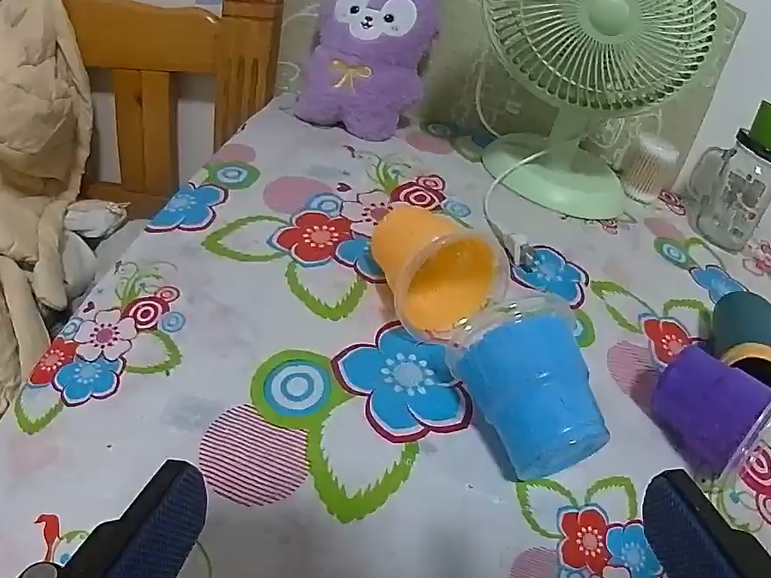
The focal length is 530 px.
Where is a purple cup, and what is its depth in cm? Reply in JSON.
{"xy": [713, 410], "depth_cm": 27.5}
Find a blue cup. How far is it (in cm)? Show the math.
Pixel: (522, 367)
Endpoints: (479, 411), (582, 359)
Apparent span = √((582 − 479)² + (411 − 359)²) = 115 px
Physical span ≈ 5.9 cm
Depth = focal length × physical span / apparent span = 530 × 5.9 / 115 = 27.2 cm
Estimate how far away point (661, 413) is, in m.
0.31
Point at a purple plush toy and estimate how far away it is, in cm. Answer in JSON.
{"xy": [379, 18], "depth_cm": 49.6}
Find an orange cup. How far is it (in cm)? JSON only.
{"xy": [446, 270], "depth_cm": 36.7}
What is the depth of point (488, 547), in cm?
23.8
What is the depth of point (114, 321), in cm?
28.9
